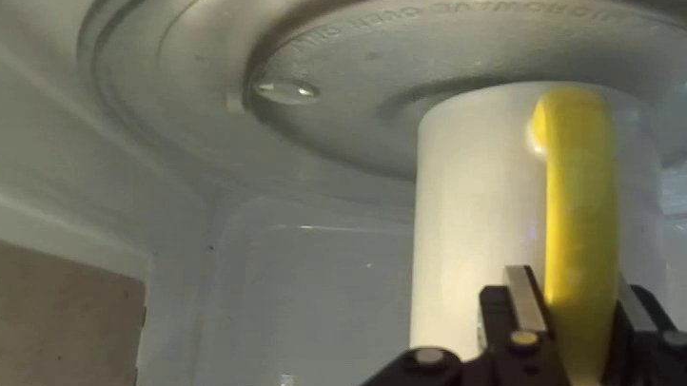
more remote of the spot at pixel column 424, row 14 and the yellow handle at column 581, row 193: spot at pixel column 424, row 14
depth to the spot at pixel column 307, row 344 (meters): 0.368
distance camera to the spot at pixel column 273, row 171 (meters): 0.314
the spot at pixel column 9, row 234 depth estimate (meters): 0.195
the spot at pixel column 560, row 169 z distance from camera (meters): 0.148
